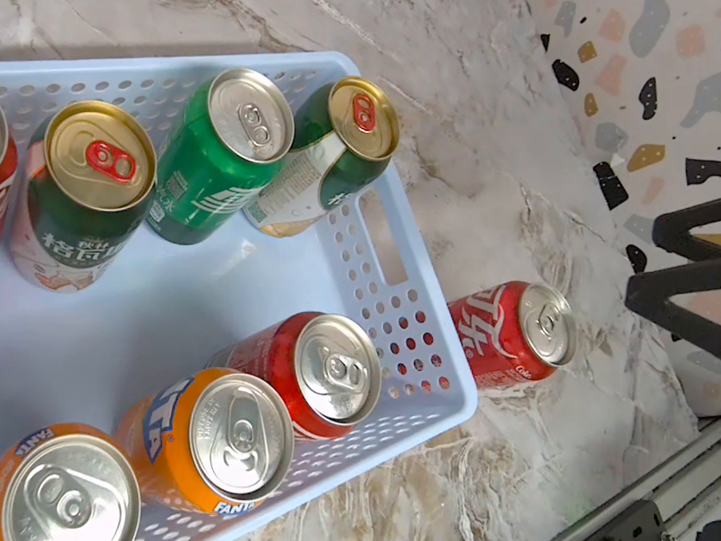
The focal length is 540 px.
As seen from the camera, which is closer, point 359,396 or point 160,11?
point 359,396

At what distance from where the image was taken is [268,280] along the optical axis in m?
0.41

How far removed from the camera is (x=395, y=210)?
15.62 inches

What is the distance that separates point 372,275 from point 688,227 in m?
0.17

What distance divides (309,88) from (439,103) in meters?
0.23

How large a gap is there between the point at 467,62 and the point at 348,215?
12.44 inches

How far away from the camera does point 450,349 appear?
0.39 m

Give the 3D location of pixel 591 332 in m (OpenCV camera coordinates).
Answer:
(0.225, 0.063, 0.656)

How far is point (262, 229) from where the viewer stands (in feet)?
1.33

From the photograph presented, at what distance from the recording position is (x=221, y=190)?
29.8 cm

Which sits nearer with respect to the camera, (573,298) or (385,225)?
(385,225)

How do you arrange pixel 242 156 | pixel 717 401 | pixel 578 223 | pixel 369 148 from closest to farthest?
1. pixel 242 156
2. pixel 369 148
3. pixel 578 223
4. pixel 717 401

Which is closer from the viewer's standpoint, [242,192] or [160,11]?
[242,192]

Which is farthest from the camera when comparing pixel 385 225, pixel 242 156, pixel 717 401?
pixel 717 401

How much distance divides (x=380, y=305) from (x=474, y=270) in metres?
0.17

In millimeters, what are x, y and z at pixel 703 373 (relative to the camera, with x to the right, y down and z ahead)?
(380, 117, 775)

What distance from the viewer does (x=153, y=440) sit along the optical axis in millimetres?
236

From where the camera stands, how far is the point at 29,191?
8.72 inches

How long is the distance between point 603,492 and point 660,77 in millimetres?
458

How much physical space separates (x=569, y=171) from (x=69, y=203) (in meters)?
0.62

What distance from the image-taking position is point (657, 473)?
2.151 ft

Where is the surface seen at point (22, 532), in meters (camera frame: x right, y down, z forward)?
(-0.122, 0.091, 0.168)

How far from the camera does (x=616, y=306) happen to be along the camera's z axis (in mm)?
701
